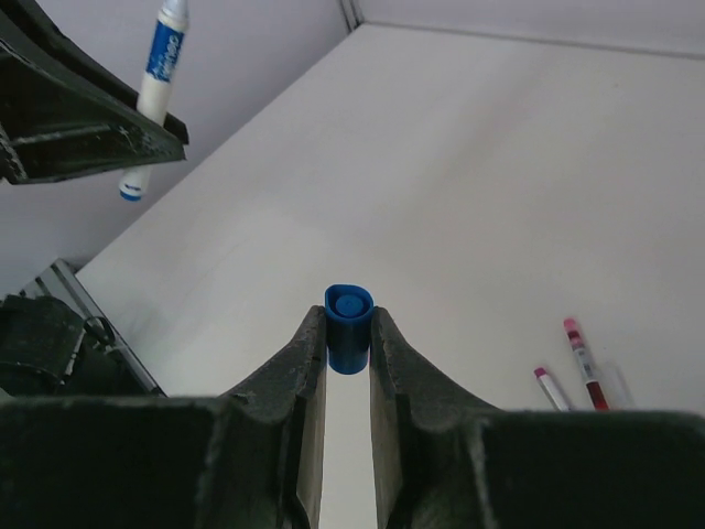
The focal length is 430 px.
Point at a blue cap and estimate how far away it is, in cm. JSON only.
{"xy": [348, 342], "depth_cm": 13.9}
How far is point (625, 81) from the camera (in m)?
0.54
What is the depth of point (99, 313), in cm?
59.2
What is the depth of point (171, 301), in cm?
56.4
